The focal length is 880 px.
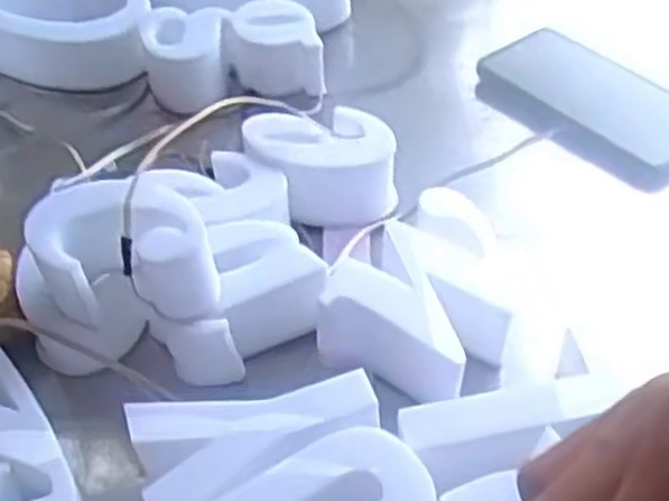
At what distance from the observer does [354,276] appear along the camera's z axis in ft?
1.446

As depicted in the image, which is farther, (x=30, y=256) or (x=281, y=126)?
(x=281, y=126)

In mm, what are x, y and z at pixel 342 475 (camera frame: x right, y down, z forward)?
(3, 93, 364)

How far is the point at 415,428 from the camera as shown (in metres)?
0.385

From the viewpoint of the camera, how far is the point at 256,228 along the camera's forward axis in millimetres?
474

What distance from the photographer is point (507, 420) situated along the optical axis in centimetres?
38.4

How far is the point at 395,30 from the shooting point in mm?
723

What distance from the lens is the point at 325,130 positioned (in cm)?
53.4

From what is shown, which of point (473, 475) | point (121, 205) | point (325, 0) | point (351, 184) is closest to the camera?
point (473, 475)

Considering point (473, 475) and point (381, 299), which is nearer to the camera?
point (473, 475)

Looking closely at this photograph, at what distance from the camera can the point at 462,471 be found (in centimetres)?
37.4

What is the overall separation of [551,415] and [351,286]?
11.5 cm

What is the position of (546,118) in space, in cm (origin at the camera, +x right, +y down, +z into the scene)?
(14.8, -9.2, 61.7)

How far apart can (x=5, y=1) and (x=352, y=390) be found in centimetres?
48.8

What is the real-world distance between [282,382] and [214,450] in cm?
9.6

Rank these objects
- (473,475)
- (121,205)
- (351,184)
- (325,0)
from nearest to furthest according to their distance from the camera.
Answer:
(473,475), (121,205), (351,184), (325,0)

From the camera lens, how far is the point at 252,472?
36.9cm

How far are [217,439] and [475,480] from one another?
11.2cm

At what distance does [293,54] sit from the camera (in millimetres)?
624

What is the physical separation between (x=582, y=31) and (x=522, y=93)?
171mm

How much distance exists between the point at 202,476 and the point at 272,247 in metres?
0.132

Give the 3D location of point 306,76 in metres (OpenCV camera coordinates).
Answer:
(-0.020, -0.124, 0.636)

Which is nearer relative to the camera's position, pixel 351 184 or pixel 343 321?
pixel 343 321
